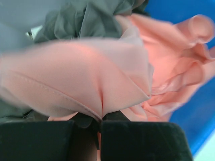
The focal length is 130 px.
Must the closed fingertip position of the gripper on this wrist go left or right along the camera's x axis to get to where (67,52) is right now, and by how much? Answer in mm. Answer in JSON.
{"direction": "left", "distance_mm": 25}

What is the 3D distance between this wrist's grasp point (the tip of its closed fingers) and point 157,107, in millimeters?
182

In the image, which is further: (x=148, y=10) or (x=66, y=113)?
(x=148, y=10)

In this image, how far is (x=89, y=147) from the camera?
0.201 feet

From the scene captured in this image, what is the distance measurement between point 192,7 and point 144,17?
8.6 cm

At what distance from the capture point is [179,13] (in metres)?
0.259

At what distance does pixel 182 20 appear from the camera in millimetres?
266

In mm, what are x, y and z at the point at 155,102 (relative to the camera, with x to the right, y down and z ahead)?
(109, 46, 301)

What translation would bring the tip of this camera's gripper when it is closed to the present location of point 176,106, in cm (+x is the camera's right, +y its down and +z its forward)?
(14.4, 3.3, 11.4)

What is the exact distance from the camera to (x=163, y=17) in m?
0.289

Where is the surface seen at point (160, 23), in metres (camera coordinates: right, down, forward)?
(0.106, -0.120, 0.265)

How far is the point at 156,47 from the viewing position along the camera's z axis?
0.293 metres

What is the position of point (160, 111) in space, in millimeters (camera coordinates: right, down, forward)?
(110, 63, 279)

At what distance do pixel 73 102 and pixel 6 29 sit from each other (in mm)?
357

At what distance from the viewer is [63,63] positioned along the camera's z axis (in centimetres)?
9.5

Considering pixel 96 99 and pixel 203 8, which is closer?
pixel 96 99

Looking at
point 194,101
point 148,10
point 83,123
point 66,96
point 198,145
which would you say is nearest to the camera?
point 83,123

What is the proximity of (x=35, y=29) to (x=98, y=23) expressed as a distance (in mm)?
243

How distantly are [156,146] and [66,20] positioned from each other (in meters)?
0.208

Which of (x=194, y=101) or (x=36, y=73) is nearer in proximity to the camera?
(x=36, y=73)

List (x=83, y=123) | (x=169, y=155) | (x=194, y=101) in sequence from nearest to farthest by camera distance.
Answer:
(x=169, y=155)
(x=83, y=123)
(x=194, y=101)

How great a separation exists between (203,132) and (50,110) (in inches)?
9.08

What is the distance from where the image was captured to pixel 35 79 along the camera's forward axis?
0.302 ft

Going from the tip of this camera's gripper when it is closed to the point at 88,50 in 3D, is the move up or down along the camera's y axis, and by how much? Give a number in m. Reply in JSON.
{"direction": "up", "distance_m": 0.041}

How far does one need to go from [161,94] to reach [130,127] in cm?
29.8

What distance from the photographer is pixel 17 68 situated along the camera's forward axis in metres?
0.095

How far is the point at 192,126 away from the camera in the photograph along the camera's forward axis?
0.225 m
